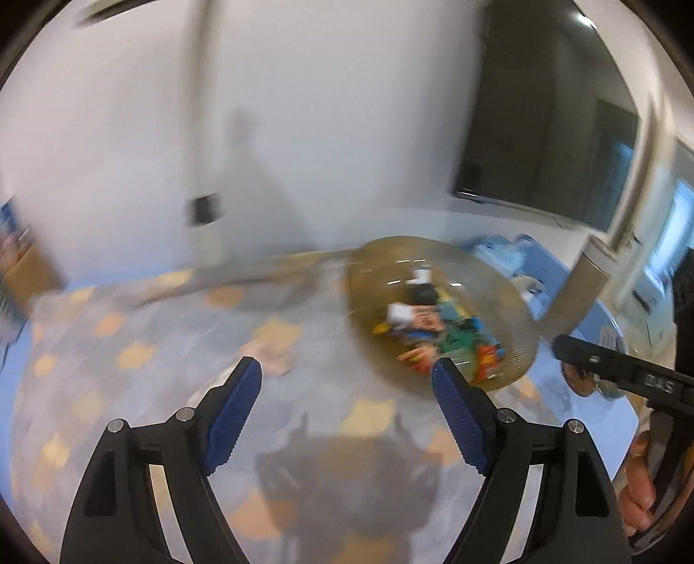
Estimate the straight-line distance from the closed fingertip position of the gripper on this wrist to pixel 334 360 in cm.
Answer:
16.3

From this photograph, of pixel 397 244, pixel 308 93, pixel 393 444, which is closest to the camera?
pixel 393 444

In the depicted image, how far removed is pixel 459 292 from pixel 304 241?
0.253 m

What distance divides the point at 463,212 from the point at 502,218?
13.2cm

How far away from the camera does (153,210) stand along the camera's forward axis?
0.980ft

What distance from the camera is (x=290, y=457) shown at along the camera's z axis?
198 millimetres

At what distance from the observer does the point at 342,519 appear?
6.26 inches

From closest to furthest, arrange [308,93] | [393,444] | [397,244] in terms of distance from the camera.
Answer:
1. [393,444]
2. [308,93]
3. [397,244]

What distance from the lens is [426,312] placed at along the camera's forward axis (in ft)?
1.080

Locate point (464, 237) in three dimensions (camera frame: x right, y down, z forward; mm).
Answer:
(260, -112, 525)

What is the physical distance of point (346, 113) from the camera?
30.5 cm

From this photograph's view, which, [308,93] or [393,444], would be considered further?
[308,93]

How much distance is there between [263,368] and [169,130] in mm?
318

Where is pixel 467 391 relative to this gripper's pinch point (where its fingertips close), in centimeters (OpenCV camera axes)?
(4.4, 0.1, -4.7)

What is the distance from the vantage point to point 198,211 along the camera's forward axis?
26.1 centimetres

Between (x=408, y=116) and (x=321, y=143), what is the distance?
139mm

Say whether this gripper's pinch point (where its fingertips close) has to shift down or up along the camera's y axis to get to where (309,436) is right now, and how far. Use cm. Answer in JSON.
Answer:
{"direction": "down", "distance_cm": 10.0}

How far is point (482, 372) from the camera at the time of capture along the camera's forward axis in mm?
254

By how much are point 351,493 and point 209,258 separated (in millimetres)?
366

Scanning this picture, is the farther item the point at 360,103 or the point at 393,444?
the point at 360,103

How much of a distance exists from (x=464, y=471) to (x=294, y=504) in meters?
0.161

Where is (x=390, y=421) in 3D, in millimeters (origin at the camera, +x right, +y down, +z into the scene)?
(46, 129, 238)

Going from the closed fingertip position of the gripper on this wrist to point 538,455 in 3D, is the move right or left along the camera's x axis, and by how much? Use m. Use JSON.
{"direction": "right", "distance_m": 0.057}

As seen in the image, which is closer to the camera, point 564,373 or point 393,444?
point 393,444

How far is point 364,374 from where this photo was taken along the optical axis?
0.277m

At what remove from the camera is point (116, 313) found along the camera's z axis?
27.1 centimetres

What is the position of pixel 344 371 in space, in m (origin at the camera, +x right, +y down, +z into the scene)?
(0.001, 0.088, 0.277)
